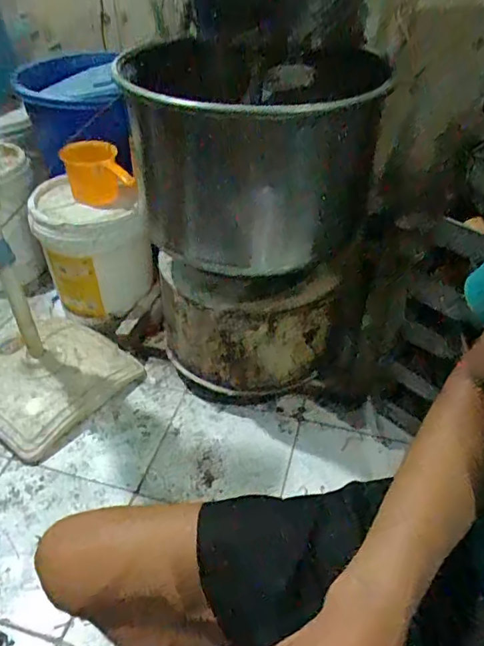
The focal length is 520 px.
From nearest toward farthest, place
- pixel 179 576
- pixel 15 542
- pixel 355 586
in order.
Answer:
pixel 355 586, pixel 179 576, pixel 15 542

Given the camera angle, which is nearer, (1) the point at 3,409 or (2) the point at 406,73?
(2) the point at 406,73

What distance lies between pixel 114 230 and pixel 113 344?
12.59 inches

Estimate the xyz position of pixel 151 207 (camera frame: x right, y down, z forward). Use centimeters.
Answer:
(-21.3, -27.1, 120.8)

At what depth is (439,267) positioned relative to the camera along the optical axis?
1.109 metres

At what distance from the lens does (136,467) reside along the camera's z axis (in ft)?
4.002

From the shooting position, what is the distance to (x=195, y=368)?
133.1 centimetres

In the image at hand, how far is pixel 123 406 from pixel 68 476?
0.229 meters

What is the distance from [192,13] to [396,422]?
3.428ft

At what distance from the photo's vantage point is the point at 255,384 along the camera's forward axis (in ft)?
4.328

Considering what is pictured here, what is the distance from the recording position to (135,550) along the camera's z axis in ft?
1.611

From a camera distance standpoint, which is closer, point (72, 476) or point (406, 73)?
point (406, 73)

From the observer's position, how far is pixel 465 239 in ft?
3.528

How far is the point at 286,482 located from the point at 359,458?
0.192 metres

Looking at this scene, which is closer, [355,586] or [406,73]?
[355,586]

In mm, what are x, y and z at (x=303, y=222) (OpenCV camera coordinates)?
(124, -205, 1053)

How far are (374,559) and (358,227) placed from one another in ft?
2.926

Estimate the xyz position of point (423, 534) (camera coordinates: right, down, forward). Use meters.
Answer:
(0.130, 0.151, 0.370)

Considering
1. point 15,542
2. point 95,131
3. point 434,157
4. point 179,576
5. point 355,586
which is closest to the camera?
point 355,586

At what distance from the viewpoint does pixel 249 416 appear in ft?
4.402

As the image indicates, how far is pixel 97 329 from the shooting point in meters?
1.577

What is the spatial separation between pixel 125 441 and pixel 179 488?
0.634ft

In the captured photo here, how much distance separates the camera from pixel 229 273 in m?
1.050
